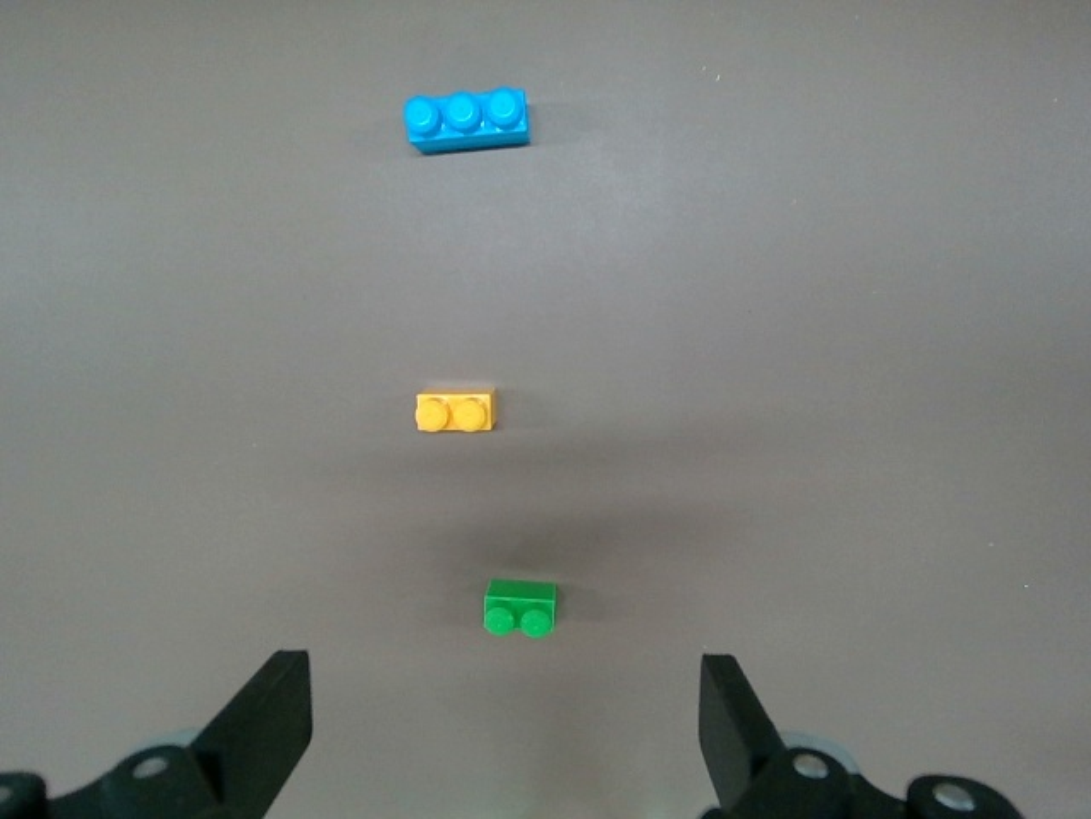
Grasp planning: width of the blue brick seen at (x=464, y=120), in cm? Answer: I'd put it at 4.2 centimetres.
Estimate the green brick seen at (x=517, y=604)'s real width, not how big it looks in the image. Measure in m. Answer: Somewhere near 0.044 metres.
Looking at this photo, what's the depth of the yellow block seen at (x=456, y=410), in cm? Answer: It's about 55.0 centimetres away.
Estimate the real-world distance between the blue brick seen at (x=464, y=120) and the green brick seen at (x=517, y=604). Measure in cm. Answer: They're about 40.4 centimetres apart.
